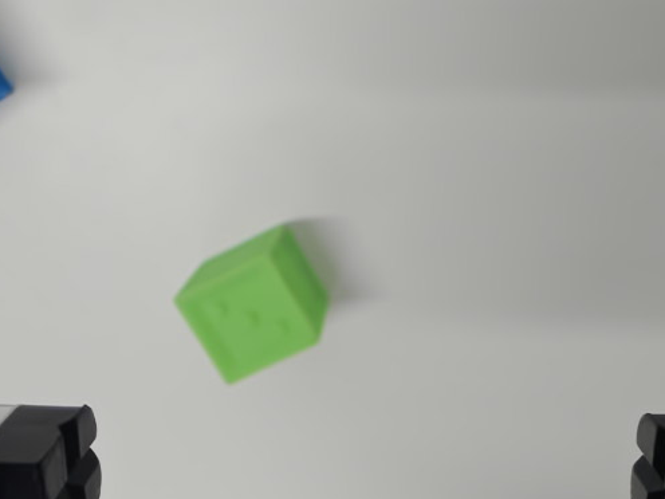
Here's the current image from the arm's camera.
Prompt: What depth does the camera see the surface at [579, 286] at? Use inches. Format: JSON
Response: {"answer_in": 14.7}

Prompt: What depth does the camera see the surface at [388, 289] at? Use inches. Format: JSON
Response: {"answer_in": 15.1}

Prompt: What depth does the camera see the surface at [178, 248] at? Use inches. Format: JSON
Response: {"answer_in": 15.2}

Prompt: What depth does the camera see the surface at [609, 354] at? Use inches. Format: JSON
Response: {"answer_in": 15.1}

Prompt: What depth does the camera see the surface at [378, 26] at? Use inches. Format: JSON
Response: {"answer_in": 13.4}

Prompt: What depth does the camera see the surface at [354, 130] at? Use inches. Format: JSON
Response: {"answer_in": 14.0}

